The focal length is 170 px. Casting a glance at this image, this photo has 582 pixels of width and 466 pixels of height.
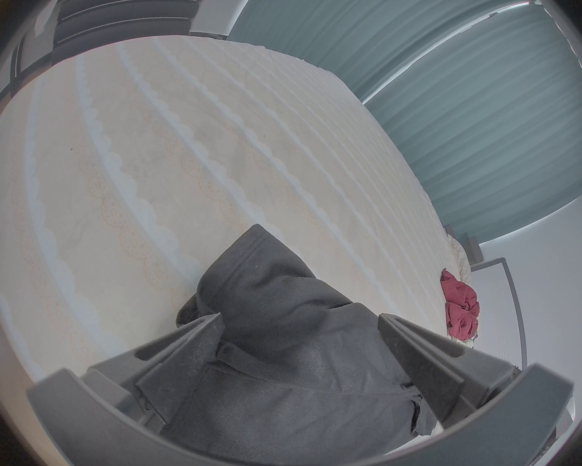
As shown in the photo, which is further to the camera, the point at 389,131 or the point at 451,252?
the point at 389,131

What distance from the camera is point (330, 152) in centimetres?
29.9

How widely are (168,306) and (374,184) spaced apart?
42.8 centimetres

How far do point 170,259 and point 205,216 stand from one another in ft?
0.146

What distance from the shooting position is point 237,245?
13.4 cm

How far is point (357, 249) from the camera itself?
0.235m

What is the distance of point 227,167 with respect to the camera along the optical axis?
160 mm

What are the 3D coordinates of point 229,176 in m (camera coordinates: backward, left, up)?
(-0.159, 0.061, 0.055)

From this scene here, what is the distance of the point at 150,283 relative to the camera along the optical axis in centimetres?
9.3

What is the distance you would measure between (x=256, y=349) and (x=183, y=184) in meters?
0.146

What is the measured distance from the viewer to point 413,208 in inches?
22.22

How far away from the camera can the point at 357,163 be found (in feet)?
1.186

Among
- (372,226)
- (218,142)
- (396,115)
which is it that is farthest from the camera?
(396,115)

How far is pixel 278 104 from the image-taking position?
0.266 m

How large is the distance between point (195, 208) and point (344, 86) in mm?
1198

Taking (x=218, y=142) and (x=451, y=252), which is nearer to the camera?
(x=218, y=142)

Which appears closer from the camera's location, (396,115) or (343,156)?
(343,156)

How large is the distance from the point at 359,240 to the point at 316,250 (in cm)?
9.6

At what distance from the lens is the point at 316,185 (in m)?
0.234

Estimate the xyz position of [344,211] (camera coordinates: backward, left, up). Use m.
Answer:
(-0.251, -0.082, 0.033)

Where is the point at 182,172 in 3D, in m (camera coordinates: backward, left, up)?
(-0.132, 0.097, 0.053)

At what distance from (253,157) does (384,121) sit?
1456 millimetres

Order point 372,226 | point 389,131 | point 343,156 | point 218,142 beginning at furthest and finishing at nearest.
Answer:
point 389,131
point 343,156
point 372,226
point 218,142
